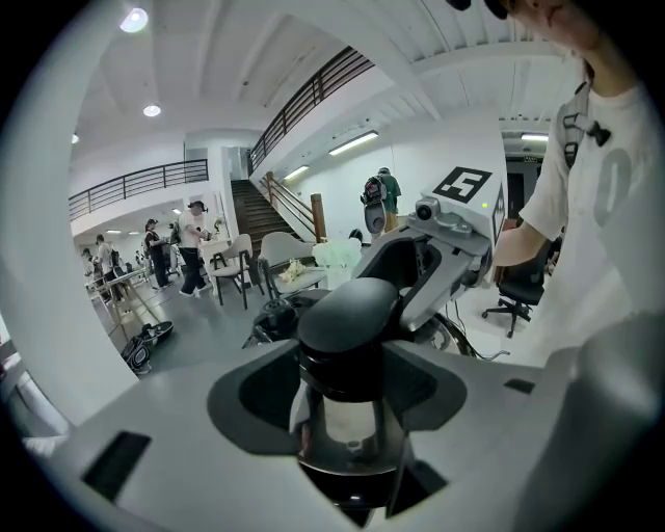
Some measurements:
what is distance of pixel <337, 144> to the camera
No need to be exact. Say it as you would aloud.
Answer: Three hundred twenty centimetres
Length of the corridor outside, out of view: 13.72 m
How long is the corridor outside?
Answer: 13.72 m
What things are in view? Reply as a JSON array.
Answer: ["people", "staircase", "railings", "chairs", "table", "ceiling lights", "backpack", "black-and-white square marker", "gripper"]
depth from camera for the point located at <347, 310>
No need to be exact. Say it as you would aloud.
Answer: Eleven centimetres
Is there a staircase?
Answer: Yes, in the background.
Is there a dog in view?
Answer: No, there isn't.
